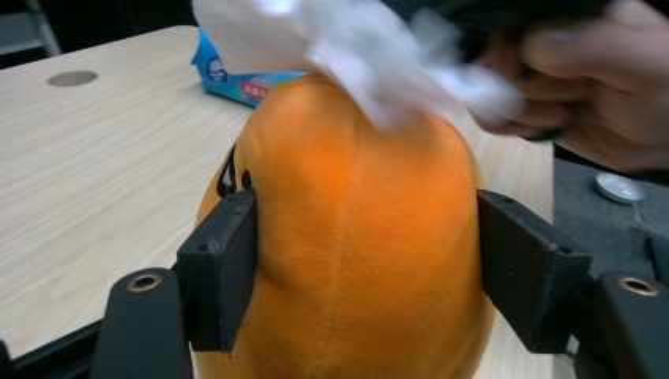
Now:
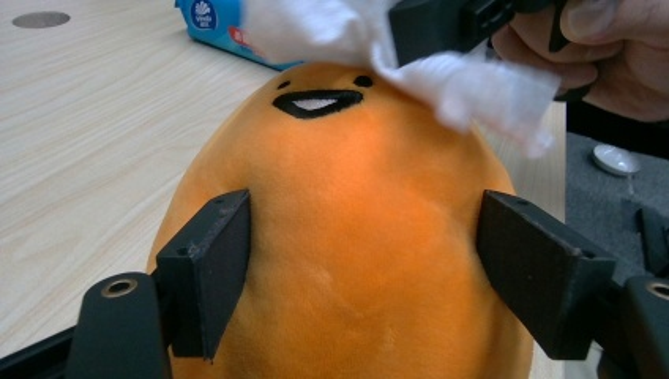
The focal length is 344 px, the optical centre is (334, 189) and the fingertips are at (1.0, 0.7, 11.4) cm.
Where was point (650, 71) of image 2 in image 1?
[618, 117]
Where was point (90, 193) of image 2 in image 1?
[117, 236]
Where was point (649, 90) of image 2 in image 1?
[619, 138]
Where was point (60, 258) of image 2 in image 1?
[91, 296]
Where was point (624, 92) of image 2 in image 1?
[596, 139]
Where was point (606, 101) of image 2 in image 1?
[581, 147]
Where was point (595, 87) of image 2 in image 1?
[569, 132]
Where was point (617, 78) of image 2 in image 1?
[589, 124]
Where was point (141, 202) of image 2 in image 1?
[162, 244]
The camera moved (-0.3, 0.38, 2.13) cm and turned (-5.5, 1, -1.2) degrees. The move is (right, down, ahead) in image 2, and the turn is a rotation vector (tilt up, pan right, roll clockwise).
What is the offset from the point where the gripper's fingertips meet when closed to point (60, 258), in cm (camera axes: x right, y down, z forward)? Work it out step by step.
Same point in image 1: (91, 296)
Lens distortion: small
Without the rotation = (91, 296) rotated by (5.5, -1, 1.2) degrees = (86, 257)
Disparity in x = 86 - 60 = 26 px
Pixels from centre = 86 - 334 = -248 px
Depth = (focal length · move right - pixels from centre · move ahead) / disparity = (344 · (-0.3) - (-248) · 2.13) / 26 = (-103.2 - (-528.24)) / 26 = 425.04 / 26 = 16.3 cm
Right of the camera = (x - centre x) · depth / focal length = (60 - 334) · 16.3 / 344 = -13.0 cm
Down from the camera = (y - centre y) · depth / focal length = (258 - 189) · 16.3 / 344 = 3.3 cm
From the fingertips = (right, down, depth) - fingertips = (-13.0, 3.3, 16.3) - (1.0, 0.7, 11.4) = (-14.0, 2.6, 4.9) cm
Would the fingertips close on that exact spot? no
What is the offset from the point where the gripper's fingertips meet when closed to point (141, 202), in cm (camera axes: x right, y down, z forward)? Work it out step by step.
Same point in image 1: (162, 244)
Lens distortion: small
Without the rotation = (162, 244) rotated by (5.5, -1, 1.2) degrees = (155, 207)
Disparity in x = 155 - 141 = 14 px
Pixels from centre = 155 - 334 = -179 px
Depth = (focal length · move right - pixels from centre · move ahead) / disparity = (344 · (-0.3) - (-179) · 2.13) / 14 = (-103.2 - (-381.27)) / 14 = 278.07 / 14 = 19.9 cm
Right of the camera = (x - centre x) · depth / focal length = (141 - 334) · 19.9 / 344 = -11.2 cm
Down from the camera = (y - centre y) · depth / focal length = (202 - 189) · 19.9 / 344 = 0.8 cm
From the fingertips = (right, down, depth) - fingertips = (-11.2, 0.8, 19.9) - (1.0, 0.7, 11.4) = (-12.2, 0.1, 8.5) cm
Would the fingertips close on that exact spot? no
